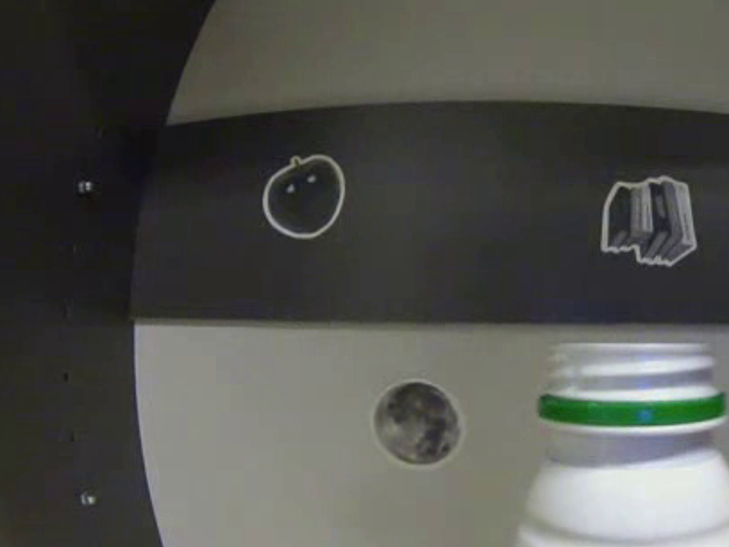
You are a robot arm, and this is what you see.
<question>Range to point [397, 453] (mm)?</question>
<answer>245 millimetres</answer>
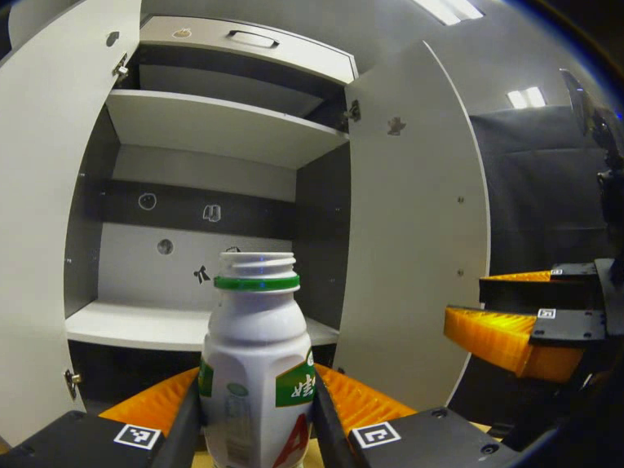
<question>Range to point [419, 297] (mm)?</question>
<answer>325 millimetres</answer>
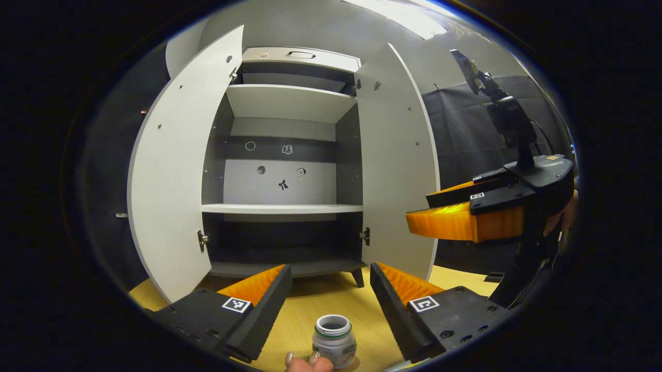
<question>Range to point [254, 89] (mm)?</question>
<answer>429 millimetres</answer>
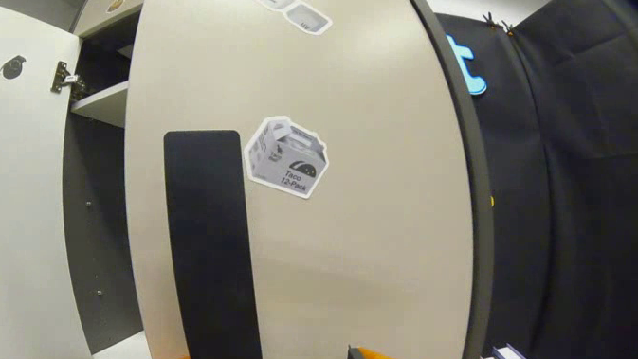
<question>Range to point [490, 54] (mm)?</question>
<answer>900 millimetres</answer>
